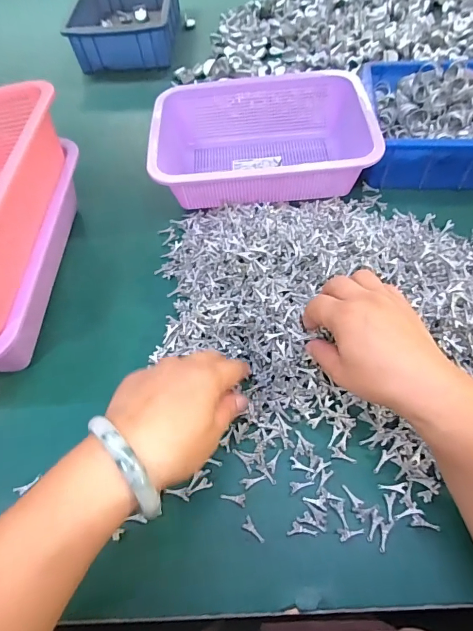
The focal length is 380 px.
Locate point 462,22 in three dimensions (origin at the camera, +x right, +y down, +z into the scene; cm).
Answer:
(37.5, -48.7, 63.5)

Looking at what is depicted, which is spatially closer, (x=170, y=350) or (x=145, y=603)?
(x=145, y=603)

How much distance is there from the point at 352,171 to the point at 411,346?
0.263 metres

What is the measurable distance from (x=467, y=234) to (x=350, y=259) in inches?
6.71

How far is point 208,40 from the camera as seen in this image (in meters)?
0.700

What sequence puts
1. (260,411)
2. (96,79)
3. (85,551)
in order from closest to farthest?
(85,551)
(260,411)
(96,79)

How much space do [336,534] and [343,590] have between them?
0.036 metres

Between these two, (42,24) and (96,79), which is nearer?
(96,79)

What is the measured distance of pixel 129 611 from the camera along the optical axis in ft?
0.904

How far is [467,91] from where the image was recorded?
0.446 meters

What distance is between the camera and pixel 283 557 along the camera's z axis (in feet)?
0.947

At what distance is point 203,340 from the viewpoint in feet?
1.239

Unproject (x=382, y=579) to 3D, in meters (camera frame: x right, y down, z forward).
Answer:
(0.107, 0.193, 0.280)

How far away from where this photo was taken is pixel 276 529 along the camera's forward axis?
0.978ft

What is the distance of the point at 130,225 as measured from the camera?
0.483 m

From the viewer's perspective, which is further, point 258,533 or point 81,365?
point 81,365

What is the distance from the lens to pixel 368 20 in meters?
0.670

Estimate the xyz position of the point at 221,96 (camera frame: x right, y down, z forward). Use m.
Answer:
(-0.022, -0.321, 0.559)

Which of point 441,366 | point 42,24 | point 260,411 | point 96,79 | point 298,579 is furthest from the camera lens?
point 42,24

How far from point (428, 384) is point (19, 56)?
857mm

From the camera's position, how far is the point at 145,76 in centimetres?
67.5

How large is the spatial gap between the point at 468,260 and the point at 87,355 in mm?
401

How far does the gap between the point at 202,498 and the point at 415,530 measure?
0.167 meters
